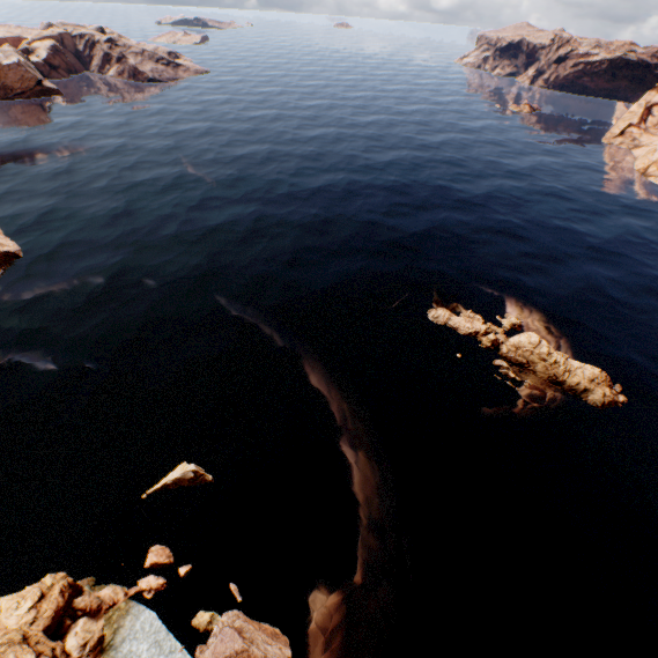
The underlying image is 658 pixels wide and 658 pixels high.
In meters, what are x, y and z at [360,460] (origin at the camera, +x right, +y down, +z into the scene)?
(2.19, 9.39, 26.07)

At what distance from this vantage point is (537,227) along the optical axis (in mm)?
55813

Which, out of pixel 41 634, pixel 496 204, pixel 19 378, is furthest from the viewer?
pixel 496 204

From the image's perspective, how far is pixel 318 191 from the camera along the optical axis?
6060cm

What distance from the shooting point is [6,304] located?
117 feet

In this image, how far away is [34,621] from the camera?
16496 millimetres

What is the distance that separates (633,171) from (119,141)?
102465mm

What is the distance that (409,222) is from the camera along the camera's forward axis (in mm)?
54394

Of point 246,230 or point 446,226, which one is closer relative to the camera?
point 246,230

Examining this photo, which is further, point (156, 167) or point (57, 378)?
point (156, 167)

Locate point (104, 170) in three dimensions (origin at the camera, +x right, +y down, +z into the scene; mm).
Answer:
(-37536, -26391, 61685)

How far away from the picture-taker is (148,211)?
52024 mm

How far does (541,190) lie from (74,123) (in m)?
95.1

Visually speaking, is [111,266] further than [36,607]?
Yes

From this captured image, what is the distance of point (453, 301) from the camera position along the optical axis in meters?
40.9

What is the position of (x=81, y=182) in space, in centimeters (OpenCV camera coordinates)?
(-3890, -2299, 5781)

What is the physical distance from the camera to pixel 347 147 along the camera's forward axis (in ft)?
257

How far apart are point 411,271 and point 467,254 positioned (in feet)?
30.3

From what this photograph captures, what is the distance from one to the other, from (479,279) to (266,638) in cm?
4002

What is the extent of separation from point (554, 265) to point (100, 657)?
55.6 m

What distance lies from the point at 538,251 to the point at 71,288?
56.5 m

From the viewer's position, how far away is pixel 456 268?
45.8m

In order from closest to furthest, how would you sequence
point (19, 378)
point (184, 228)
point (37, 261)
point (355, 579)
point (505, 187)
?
1. point (355, 579)
2. point (19, 378)
3. point (37, 261)
4. point (184, 228)
5. point (505, 187)
